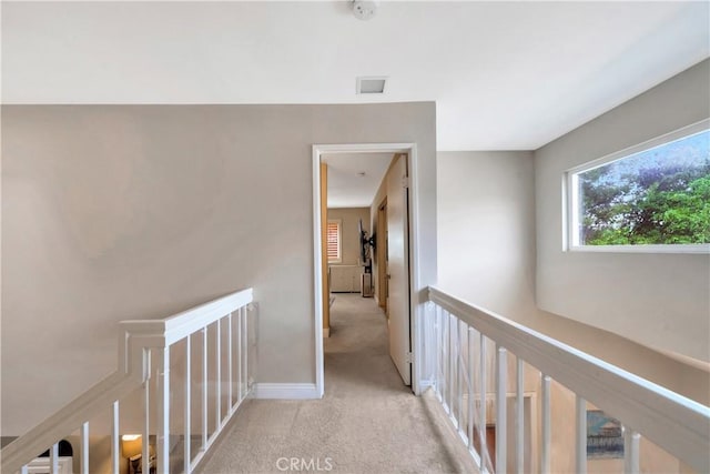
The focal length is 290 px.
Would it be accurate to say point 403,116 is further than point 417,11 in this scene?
Yes

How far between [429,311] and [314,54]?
191 cm

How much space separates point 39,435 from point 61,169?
6.44 feet

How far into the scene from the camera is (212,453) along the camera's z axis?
158 cm

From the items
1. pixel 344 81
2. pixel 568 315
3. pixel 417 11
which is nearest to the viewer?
pixel 417 11

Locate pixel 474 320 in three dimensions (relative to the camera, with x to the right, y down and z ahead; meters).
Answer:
(0.60, 0.42, 1.43)

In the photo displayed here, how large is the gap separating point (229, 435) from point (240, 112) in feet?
7.29

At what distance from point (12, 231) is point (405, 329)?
10.1 ft

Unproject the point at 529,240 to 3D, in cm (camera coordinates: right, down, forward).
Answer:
(218, 4, 358)

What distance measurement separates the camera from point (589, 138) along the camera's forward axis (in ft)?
9.19

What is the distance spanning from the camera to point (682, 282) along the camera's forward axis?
2.05m

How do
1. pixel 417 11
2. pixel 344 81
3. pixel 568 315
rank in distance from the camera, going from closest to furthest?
1. pixel 417 11
2. pixel 344 81
3. pixel 568 315

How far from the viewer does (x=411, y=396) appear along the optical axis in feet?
7.04

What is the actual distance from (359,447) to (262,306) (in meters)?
1.15

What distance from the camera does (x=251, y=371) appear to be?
214cm

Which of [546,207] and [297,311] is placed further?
[546,207]

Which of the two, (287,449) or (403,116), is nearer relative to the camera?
(287,449)

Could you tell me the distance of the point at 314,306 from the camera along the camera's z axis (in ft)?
7.25

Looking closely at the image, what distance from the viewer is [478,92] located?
2146 millimetres

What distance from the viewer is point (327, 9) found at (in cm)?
139

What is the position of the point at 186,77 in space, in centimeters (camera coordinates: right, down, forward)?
(-111, -105, 189)

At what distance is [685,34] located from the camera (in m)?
1.59

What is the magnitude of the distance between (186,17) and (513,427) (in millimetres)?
4120
